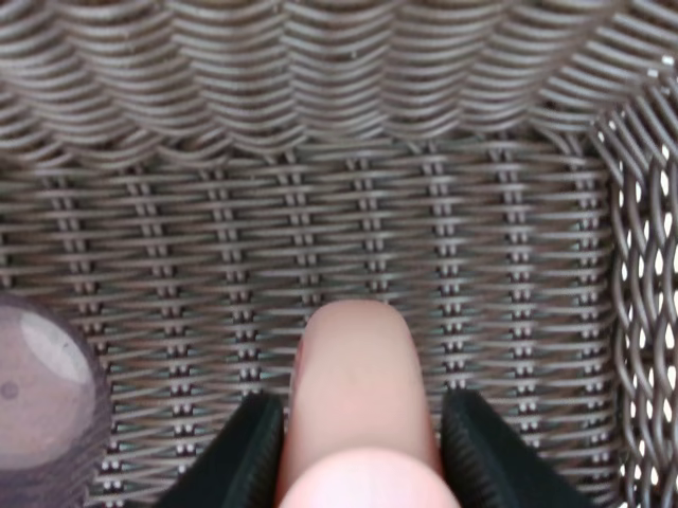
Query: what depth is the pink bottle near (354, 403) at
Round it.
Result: about 10 cm
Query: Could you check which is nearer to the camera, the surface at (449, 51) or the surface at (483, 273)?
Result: the surface at (449, 51)
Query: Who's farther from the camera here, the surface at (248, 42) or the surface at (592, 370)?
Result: the surface at (592, 370)
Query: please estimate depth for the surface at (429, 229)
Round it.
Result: about 19 cm
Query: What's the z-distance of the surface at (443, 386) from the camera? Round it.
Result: about 19 cm
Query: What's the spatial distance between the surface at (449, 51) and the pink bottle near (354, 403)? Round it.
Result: about 9 cm
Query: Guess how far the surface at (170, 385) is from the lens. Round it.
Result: about 19 cm
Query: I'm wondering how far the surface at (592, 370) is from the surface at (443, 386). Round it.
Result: about 5 cm
